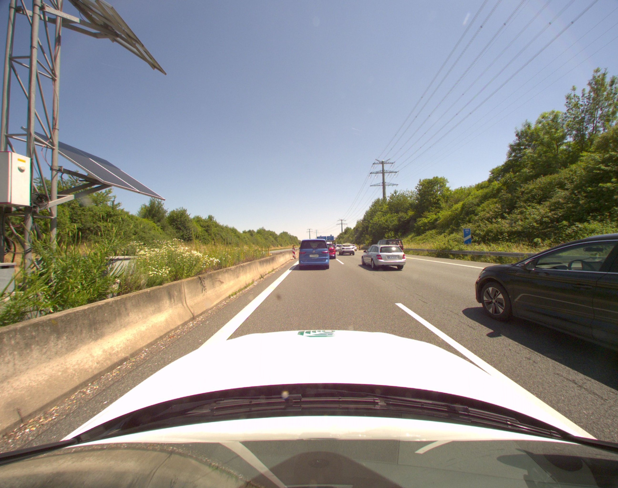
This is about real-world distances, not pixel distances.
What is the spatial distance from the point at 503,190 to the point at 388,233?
88.8ft

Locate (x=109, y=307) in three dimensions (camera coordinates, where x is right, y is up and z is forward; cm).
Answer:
(-270, -84, 306)

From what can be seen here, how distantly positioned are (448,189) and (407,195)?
1426 cm

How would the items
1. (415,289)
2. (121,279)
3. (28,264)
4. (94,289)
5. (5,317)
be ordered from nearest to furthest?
(5,317) → (28,264) → (94,289) → (121,279) → (415,289)

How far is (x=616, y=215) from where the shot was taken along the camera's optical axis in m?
12.9

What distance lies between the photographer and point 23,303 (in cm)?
237

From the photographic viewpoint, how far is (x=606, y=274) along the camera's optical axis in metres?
2.84

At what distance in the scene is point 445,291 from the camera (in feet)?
23.2

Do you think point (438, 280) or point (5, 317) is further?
point (438, 280)

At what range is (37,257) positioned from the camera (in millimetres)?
3215

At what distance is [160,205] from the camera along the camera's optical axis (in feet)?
141

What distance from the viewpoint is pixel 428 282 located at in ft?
28.7

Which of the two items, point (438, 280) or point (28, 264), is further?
point (438, 280)

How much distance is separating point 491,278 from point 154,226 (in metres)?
46.4

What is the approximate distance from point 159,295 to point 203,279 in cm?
159

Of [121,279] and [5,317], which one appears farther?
[121,279]

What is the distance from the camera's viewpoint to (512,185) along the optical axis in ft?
80.5

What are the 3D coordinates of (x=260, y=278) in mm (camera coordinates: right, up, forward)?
(-2388, -1575, 10371)

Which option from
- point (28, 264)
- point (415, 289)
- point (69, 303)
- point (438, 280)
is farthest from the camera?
point (438, 280)

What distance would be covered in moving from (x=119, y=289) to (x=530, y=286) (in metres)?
6.32

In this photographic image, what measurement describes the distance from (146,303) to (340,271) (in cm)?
996

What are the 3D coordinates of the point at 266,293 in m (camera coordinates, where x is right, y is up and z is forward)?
(-1.49, -1.59, 7.37)

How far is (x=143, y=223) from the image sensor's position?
3641 cm
